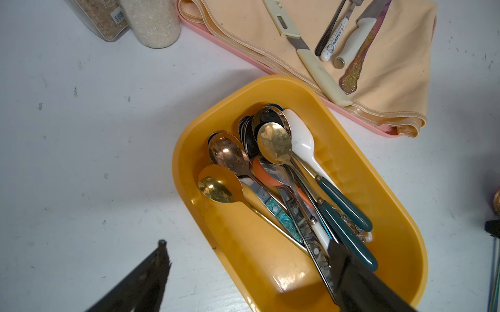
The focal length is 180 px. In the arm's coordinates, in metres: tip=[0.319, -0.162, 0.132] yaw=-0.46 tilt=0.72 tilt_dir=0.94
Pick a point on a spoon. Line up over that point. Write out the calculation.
Spoon: pixel (273, 138)
Spot straight below the gripper: (234, 222)
Error right in the image: about 0.041 m
Error up in the image: about 0.088 m
Image right, in the arm's axes = (cos(yaw), sin(yaw)) = (cos(-0.46), sin(-0.46)) = (0.896, -0.444)
Image up, in the arm's axes = (-sin(yaw), cos(yaw)) = (0.444, 0.896)
Move = error right * image right + error up * image up = 0.041 * (0.896, -0.444) + 0.088 * (0.444, 0.896) = (0.076, 0.061) m
New position = tip + move = (0.319, -0.162) + (0.076, 0.061) = (0.395, -0.101) m
Length of the move = sqrt(0.076^2 + 0.061^2) = 0.097 m
Lined up to begin with (within 0.02 m)? 0.097 >= 0.02, so no
